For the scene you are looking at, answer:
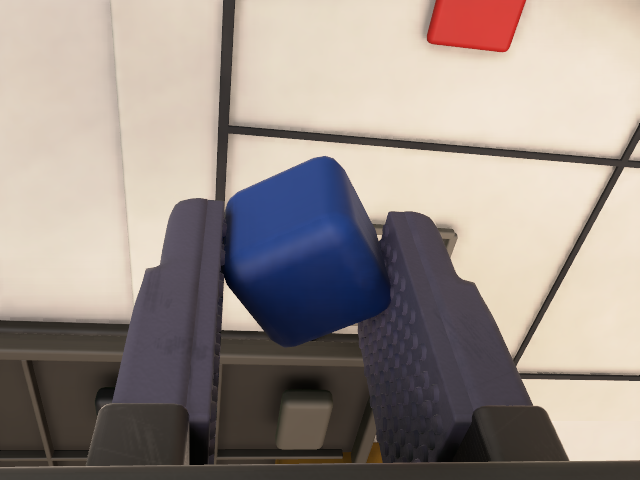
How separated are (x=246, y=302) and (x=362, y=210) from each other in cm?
3.1

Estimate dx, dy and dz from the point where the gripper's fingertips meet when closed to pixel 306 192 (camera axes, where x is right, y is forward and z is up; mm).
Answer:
(2, -21, 16)

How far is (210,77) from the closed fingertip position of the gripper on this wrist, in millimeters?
111

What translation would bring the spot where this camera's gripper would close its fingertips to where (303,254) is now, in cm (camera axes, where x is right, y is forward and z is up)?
(0.2, -2.9, 0.5)

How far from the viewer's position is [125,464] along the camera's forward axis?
0.222 feet

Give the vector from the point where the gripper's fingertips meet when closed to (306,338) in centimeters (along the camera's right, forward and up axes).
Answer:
(0.2, -1.5, -1.3)

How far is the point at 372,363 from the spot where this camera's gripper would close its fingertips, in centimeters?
2.7

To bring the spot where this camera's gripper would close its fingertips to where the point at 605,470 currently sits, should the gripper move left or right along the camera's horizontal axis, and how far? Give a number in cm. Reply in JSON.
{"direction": "right", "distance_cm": 4.0}

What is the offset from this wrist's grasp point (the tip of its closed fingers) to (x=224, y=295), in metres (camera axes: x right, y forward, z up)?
(-0.042, 0.149, -0.020)

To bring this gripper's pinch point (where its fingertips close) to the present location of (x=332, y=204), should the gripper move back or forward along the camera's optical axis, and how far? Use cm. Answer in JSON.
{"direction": "back", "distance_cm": 2.7}

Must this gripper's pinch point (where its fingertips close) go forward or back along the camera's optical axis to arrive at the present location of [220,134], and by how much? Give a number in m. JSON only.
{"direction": "forward", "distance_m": 0.092}

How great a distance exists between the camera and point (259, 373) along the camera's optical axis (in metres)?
0.314

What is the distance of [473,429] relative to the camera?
82 mm

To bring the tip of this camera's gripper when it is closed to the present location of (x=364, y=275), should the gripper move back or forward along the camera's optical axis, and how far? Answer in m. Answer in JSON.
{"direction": "back", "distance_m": 0.024}

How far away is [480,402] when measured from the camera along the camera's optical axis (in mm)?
84

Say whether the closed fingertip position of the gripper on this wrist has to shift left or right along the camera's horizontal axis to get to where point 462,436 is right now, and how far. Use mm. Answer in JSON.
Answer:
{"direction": "right", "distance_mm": 26}

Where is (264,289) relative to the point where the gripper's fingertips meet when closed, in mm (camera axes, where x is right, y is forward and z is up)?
(-5, -25, -2)

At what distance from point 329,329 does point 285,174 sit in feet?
0.108

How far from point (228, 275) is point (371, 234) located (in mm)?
31

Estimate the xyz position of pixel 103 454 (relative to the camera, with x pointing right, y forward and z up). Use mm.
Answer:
(-26, 68, -26)
